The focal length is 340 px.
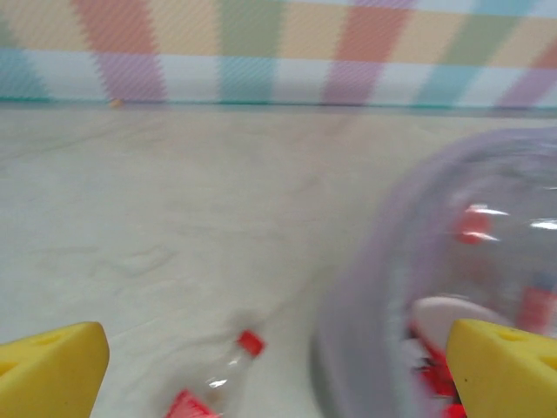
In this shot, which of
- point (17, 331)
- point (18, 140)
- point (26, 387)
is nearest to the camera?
point (26, 387)

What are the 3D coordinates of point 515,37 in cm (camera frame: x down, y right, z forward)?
(-26.6, 37.2, 52.0)

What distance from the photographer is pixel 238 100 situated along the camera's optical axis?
22.79 inches

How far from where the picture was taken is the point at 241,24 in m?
0.458

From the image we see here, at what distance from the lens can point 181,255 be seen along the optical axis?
1.447ft

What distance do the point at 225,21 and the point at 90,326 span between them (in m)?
0.461

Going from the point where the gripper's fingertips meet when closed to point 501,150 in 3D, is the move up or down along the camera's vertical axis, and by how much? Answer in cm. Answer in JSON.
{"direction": "up", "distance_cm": 7.3}

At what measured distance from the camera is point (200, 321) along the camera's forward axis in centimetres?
40.9

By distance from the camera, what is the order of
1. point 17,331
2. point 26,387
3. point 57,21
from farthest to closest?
point 57,21 → point 17,331 → point 26,387

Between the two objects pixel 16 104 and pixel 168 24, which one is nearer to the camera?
pixel 168 24

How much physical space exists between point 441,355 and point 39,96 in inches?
24.66

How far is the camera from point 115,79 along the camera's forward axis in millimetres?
515

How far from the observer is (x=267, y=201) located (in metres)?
0.492

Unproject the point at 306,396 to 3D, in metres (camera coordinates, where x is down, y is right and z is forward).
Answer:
(0.213, 0.038, 0.387)

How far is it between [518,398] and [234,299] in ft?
1.241

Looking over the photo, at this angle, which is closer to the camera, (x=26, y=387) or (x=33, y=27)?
(x=26, y=387)

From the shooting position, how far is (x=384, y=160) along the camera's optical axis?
552 mm

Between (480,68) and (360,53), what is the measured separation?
0.222m

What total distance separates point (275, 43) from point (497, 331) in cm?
49.2

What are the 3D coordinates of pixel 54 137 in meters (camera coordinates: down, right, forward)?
(-0.107, -0.320, 0.494)

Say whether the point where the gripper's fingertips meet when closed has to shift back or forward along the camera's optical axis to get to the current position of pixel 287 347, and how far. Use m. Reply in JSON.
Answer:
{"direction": "forward", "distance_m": 0.315}

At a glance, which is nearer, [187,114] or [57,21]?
[57,21]

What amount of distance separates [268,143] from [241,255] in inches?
7.44

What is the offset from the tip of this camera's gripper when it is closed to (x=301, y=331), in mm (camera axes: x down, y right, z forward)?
(113, 34, 326)

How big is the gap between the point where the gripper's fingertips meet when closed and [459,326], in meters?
0.048

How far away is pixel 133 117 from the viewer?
52.6cm

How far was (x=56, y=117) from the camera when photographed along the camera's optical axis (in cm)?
50.8
